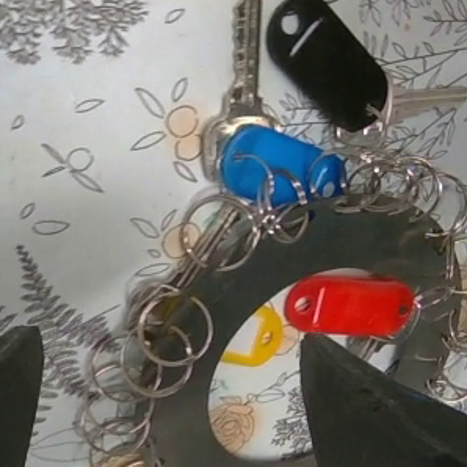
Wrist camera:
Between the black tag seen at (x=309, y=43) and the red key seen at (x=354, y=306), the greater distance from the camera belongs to the red key.
